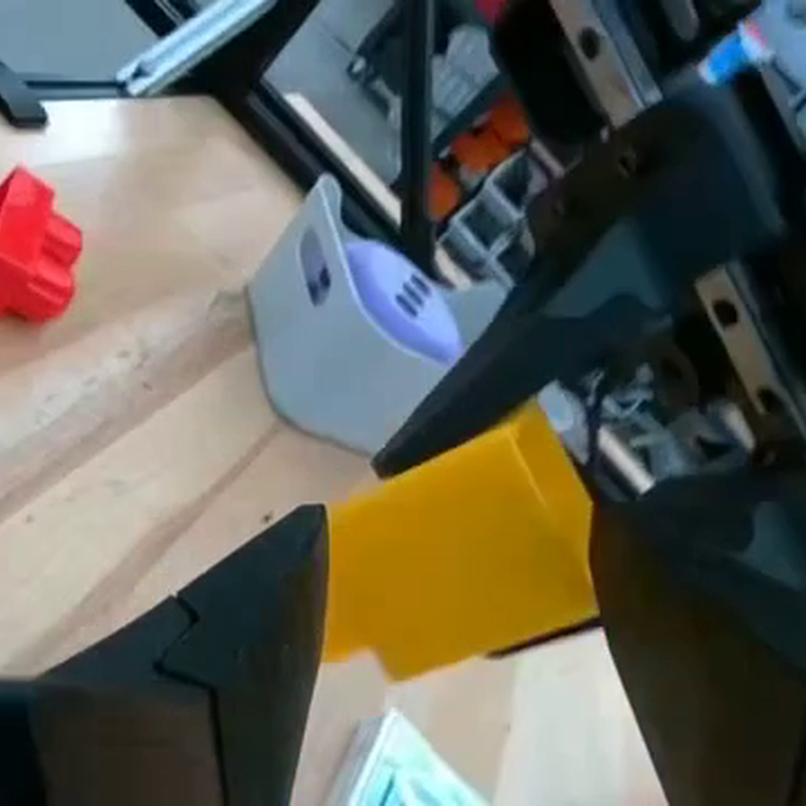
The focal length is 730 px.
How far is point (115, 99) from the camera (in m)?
0.47
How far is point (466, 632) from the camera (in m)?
0.12
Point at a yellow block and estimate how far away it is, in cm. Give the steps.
Position in the image: (462, 540)
Edges: (405, 474), (493, 650)
Size in the image = sqrt((493 - 405)^2 + (650 - 474)^2) = 197 px
Real size: about 3.2 cm
Distance from the camera = focal length * real size / size in the image = 730 * 3.2 / 197 = 11.9 cm
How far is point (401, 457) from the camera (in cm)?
12.1
